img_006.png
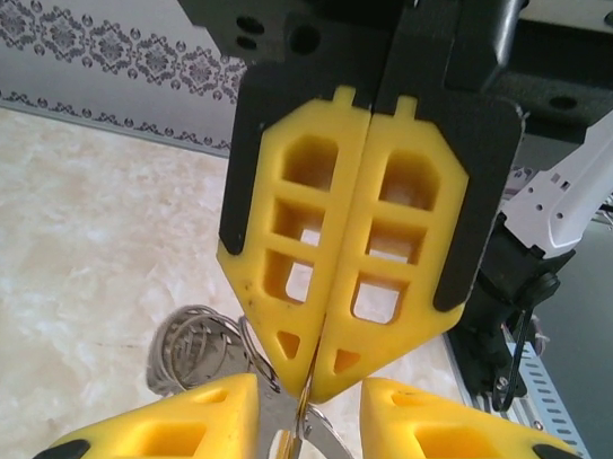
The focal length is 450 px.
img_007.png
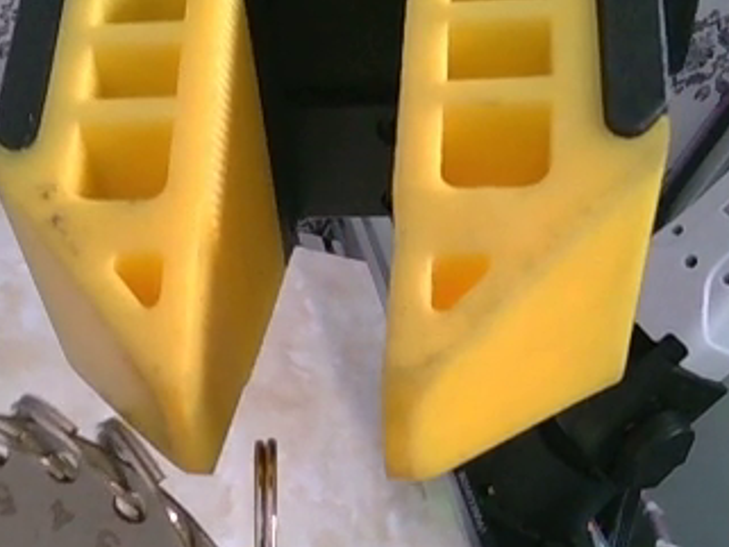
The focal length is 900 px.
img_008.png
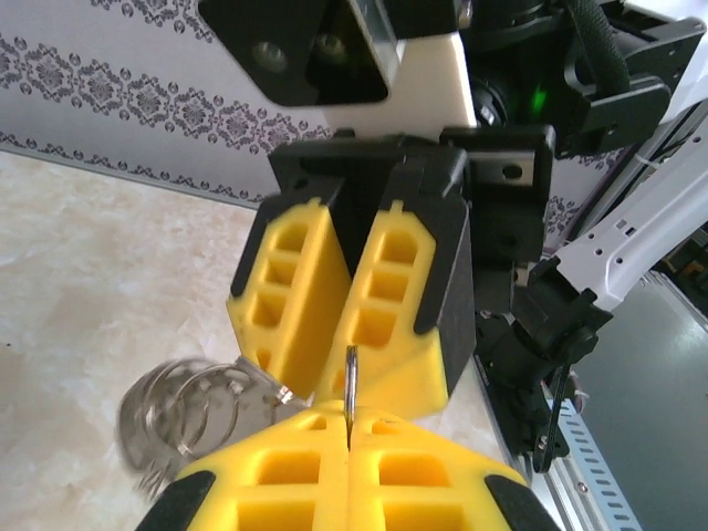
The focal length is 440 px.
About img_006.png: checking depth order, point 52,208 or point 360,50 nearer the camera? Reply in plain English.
Point 360,50.
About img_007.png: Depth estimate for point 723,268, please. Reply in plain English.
42.1 cm from the camera.
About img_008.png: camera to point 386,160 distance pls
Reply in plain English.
Maybe 13.6 cm.
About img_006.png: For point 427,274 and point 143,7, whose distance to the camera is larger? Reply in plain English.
That would be point 143,7.
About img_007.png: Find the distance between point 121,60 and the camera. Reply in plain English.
Approximately 10.1 cm.
